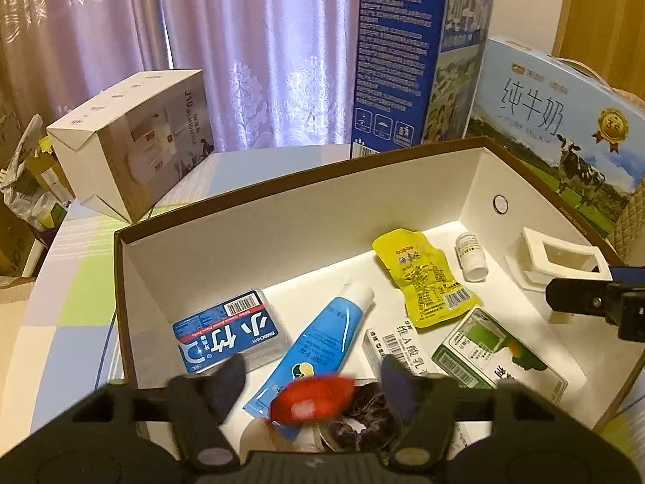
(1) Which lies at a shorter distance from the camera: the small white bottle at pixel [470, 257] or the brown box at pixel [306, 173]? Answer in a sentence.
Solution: Between the small white bottle at pixel [470, 257] and the brown box at pixel [306, 173], the one closer to the camera is the brown box.
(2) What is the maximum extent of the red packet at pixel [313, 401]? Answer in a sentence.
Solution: The overall length of the red packet at pixel [313, 401] works out to 5.5 cm.
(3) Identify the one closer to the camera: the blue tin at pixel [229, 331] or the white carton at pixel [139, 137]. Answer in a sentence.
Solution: Out of the blue tin at pixel [229, 331] and the white carton at pixel [139, 137], closest to the camera is the blue tin.
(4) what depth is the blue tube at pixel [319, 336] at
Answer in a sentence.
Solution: In this image, the depth of the blue tube at pixel [319, 336] is roughly 25.3 cm.
